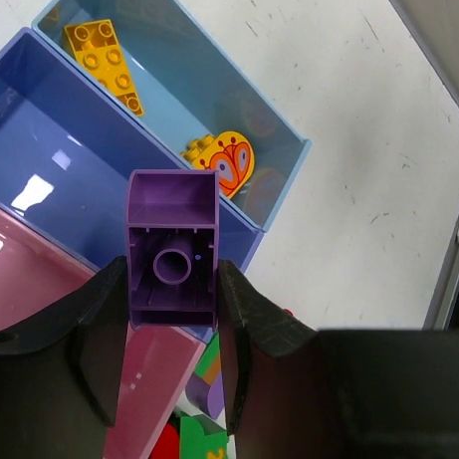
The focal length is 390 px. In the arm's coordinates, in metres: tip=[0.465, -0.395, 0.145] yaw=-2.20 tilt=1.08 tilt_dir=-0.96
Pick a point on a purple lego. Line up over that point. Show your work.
Purple lego: pixel (171, 204)
Spot straight below the gripper: (173, 267)
Gap right in the image: about -0.003 m
Gap up in the image: about 0.024 m
Image right, in the arm's axes = (cos(yaw), sin(yaw)) = (cos(-2.20), sin(-2.20)) = (-0.589, -0.808)
Image up, in the arm's axes = (-sin(yaw), cos(yaw)) = (0.808, -0.589)
Move = gap right * image right + gap up * image up = -0.003 * (-0.589, -0.808) + 0.024 * (0.808, -0.589) = (0.021, -0.012) m
Target = tip + move = (0.465, -0.395) + (0.021, -0.012) = (0.486, -0.407) m
Distance to move = sqrt(0.021^2 + (-0.012)^2) = 0.024 m
Lined up to begin with (within 0.02 m)? 0.024 >= 0.02, so no
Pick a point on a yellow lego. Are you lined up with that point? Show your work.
Yellow lego: pixel (229, 154)
Spot straight below the gripper: (173, 267)
Gap right in the image: about 0.091 m
Gap up in the image: about 0.079 m
Image right, in the arm's axes = (cos(yaw), sin(yaw)) = (cos(-2.20), sin(-2.20)) = (-0.589, -0.808)
Image up, in the arm's axes = (-sin(yaw), cos(yaw)) = (0.808, -0.589)
Move = gap right * image right + gap up * image up = 0.091 * (-0.589, -0.808) + 0.079 * (0.808, -0.589) = (0.010, -0.120) m
Target = tip + move = (0.465, -0.395) + (0.010, -0.120) = (0.475, -0.515) m
Distance to move = sqrt(0.010^2 + (-0.120)^2) = 0.120 m
Lined up (within 0.02 m)? 0.120 >= 0.02, so no
